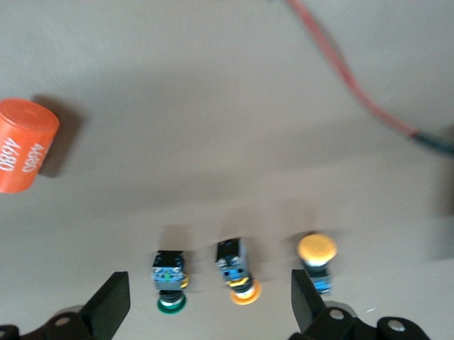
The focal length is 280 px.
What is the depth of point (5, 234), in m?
0.334
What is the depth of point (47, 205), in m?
0.315
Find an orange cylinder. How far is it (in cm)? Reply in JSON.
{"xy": [29, 127], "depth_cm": 23.5}
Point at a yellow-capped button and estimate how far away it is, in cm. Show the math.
Position in the image: (317, 248)
Endpoints: (305, 261), (329, 237)
Size in pixels = √((329 − 305)² + (261 − 237)²) = 34 px
Physical size ≈ 4.0 cm
Distance = focal length × physical size ÷ size in pixels = 280 × 4.0 ÷ 34 = 32.9 cm
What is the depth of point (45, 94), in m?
0.260
